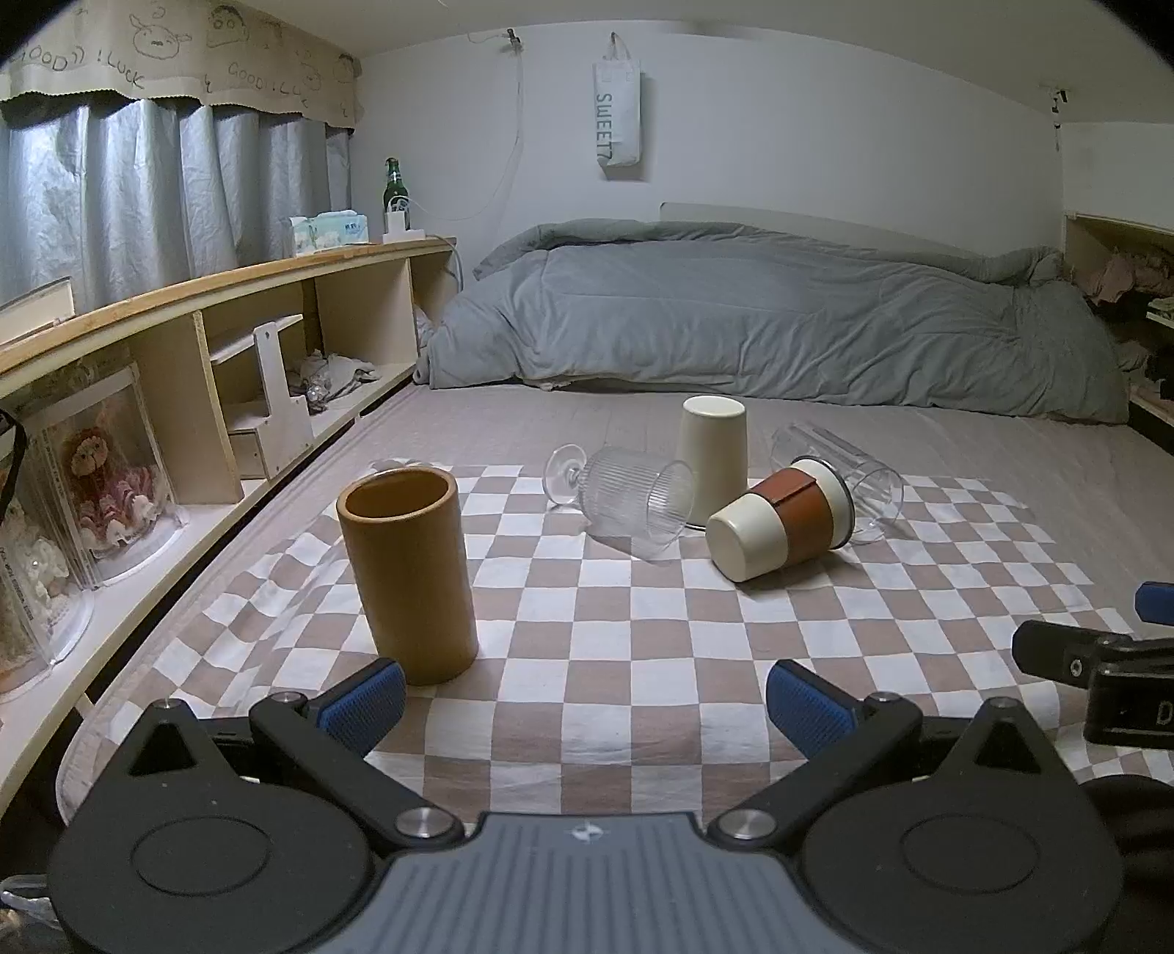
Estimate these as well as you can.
Q: Would the centre of the photo get closer to the wooden cup at pixel (409, 575) if the wooden cup at pixel (409, 575) were nudged slightly rightward?
A: Yes.
Q: Trimming the picture from its right side, which would disappear sooner: the wooden cup at pixel (409, 575) or the cream cup at pixel (713, 445)?
A: The cream cup.
Q: Suppose a depth sensor read the cream cup at pixel (713, 445) as exactly as far away as the wooden cup at pixel (409, 575), and the reading for the wooden cup at pixel (409, 575) was accurate. Was the reading for the cream cup at pixel (713, 445) too high or too low?
A: Too low.
